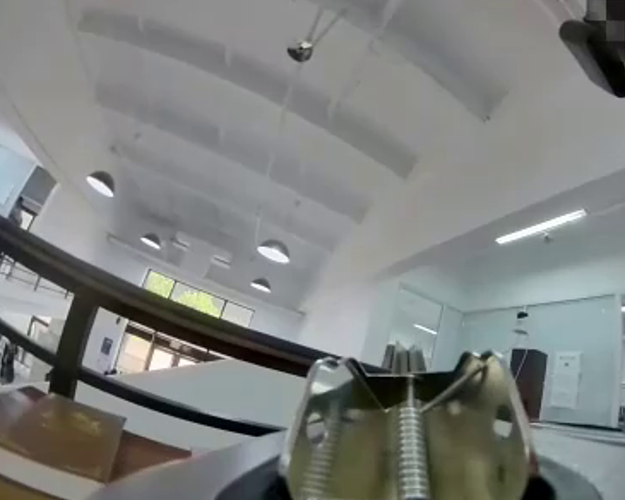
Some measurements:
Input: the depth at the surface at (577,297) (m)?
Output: 2.01 m.
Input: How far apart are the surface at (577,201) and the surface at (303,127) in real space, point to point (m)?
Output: 3.42 m.
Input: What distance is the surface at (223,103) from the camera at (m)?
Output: 3.74 m.
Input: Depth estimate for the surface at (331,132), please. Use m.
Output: 3.49 m.
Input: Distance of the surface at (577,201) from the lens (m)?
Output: 1.07 m.
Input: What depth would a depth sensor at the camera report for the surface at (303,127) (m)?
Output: 3.68 m.
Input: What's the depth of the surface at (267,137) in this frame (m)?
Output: 4.10 m.
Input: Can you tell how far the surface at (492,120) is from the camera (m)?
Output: 2.14 m.
